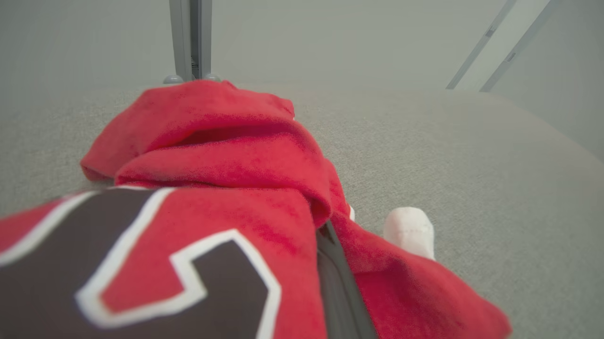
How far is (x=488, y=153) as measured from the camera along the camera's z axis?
256 mm

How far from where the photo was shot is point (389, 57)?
0.788 metres

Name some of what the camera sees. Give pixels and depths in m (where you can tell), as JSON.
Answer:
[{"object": "red jersey", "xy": [212, 155]}, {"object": "seat", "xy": [472, 155], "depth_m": 0.243}]

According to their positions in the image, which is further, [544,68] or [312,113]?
[544,68]

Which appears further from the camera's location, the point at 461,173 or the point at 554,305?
the point at 461,173

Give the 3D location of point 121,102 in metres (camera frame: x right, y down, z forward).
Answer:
(-0.143, -0.053, 0.185)

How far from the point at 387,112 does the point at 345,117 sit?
0.202 feet

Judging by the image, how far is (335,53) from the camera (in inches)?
26.39

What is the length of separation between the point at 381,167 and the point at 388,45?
0.715 m

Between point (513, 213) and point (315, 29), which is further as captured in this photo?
point (315, 29)

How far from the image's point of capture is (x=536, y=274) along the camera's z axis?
15.4 cm

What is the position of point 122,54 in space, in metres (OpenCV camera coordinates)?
(-0.328, -0.212, 0.422)

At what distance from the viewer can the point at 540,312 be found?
13.4 cm

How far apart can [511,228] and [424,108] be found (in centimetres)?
17.6

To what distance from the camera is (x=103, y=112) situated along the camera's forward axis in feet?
0.567

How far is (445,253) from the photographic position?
146mm

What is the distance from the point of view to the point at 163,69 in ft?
1.568

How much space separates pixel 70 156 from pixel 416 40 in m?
0.930
